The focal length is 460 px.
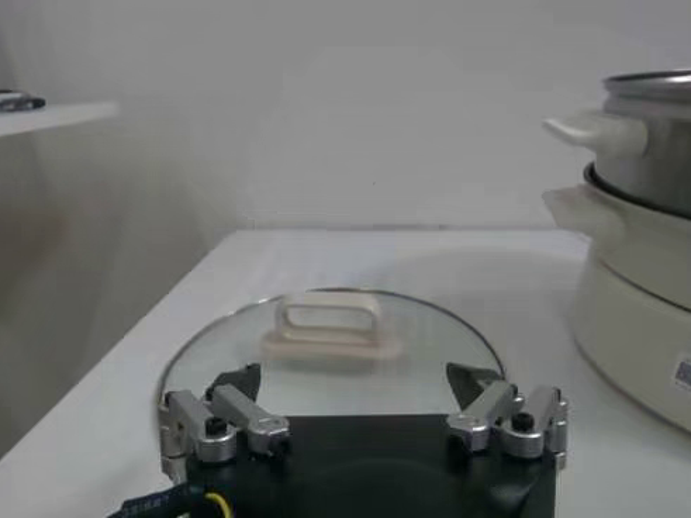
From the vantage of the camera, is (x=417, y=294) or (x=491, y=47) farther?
(x=491, y=47)

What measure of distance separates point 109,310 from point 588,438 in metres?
0.81

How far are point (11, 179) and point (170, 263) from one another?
30.8cm

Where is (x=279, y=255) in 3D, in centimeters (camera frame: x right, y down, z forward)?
(-9.2, -0.5, 63.7)

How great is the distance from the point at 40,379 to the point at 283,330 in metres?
0.83

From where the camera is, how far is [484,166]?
26.36 inches

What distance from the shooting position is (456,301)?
49.7 centimetres

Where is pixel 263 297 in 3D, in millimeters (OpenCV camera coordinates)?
(-93, 44, 525)

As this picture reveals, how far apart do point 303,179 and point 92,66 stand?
1.186ft

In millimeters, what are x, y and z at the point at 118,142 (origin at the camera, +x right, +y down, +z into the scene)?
(-362, -185, 725)

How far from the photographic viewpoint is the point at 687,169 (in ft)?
0.88

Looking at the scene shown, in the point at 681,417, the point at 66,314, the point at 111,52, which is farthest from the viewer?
the point at 66,314

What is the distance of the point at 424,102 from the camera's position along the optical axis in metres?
0.65

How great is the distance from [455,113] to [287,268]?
31.6cm

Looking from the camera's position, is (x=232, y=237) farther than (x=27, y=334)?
No

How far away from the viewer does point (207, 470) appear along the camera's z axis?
5.64 inches

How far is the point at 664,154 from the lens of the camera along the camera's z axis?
0.28 meters

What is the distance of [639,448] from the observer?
30.4 cm

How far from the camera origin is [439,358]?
1.317 ft

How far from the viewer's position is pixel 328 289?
0.53m

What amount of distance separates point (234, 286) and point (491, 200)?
391mm

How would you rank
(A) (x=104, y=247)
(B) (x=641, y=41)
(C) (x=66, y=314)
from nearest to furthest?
(B) (x=641, y=41)
(A) (x=104, y=247)
(C) (x=66, y=314)
